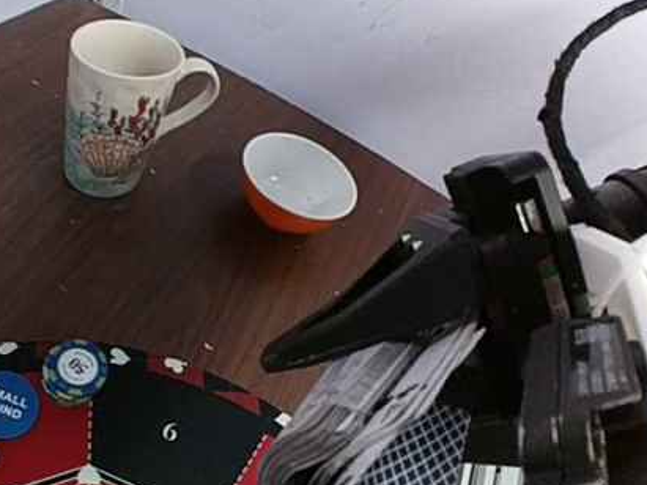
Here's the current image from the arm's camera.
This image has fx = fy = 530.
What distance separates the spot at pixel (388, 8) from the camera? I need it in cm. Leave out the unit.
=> 63.4
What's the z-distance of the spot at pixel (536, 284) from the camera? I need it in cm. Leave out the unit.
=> 13.9
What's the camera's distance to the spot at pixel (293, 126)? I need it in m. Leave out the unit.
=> 0.655
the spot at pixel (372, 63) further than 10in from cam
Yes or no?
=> Yes.
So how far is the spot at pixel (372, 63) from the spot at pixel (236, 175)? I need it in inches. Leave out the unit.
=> 10.4
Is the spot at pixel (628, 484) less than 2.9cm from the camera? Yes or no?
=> No.
